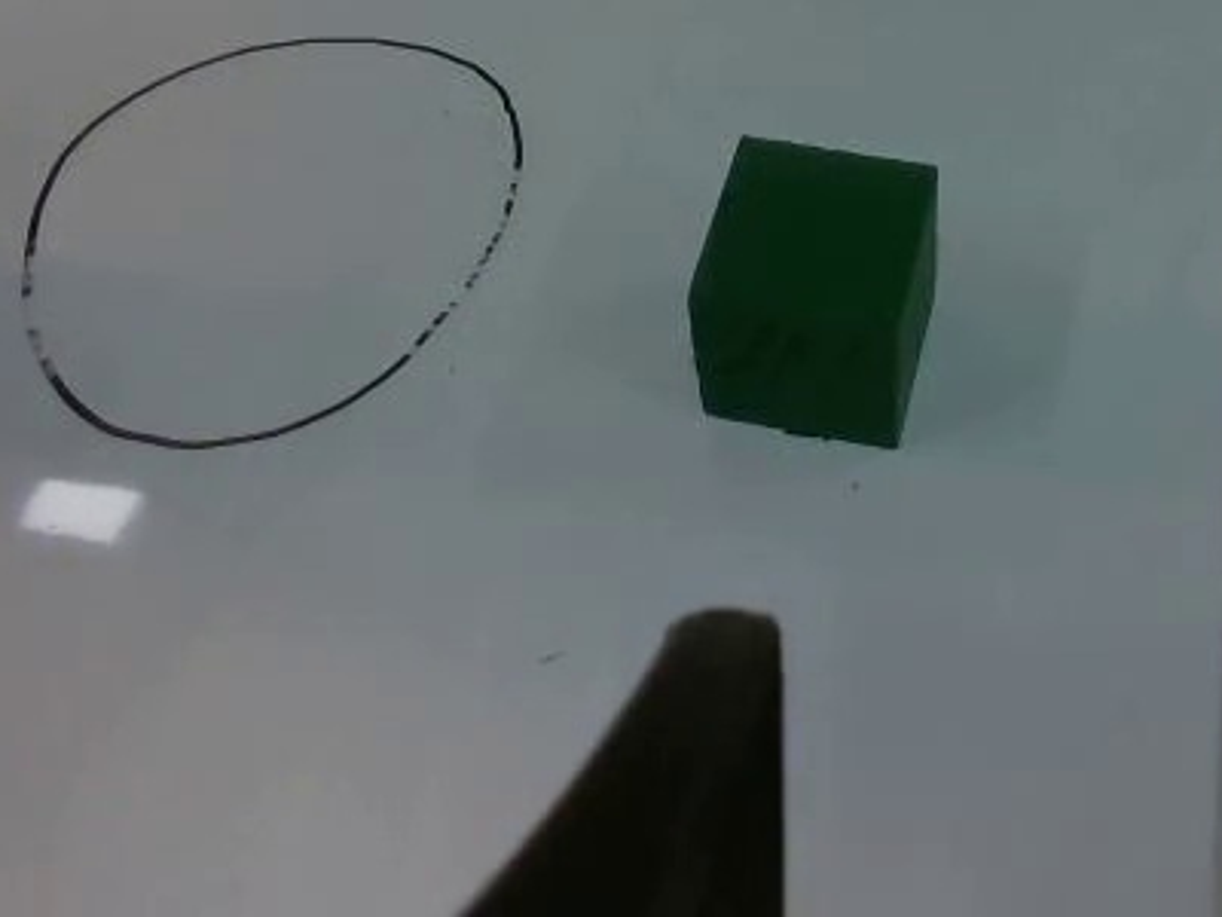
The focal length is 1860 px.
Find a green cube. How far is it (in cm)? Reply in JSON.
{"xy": [820, 258], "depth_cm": 41.0}
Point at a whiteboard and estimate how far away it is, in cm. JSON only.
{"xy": [291, 673], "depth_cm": 40.3}
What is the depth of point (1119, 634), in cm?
40.3
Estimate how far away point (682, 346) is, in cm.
45.9
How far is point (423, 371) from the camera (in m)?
0.457
